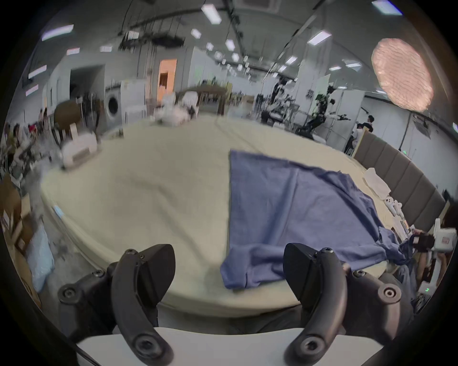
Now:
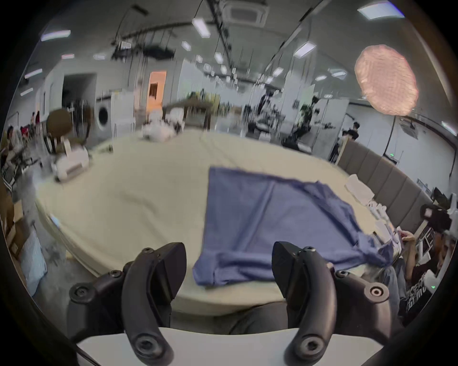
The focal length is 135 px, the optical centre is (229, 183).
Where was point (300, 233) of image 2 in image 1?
[328, 226]
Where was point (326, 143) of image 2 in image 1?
[341, 136]
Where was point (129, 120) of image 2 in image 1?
[140, 108]
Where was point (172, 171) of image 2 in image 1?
[189, 155]
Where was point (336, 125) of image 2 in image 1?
[351, 117]
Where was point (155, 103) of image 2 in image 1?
[166, 92]
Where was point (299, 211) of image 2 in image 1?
[325, 201]
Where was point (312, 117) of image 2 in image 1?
[327, 108]
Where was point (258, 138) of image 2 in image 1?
[273, 126]
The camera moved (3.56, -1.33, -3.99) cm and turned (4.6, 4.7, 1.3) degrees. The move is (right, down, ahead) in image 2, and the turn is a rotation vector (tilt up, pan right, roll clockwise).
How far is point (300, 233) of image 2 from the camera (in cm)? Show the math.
Same point in image 1: (328, 226)
Lens distortion: too large to triangulate
Depth ≈ 31.4 cm
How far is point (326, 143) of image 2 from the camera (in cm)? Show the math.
Same point in image 1: (341, 136)
Lens distortion: too large to triangulate
Depth ≈ 262.4 cm
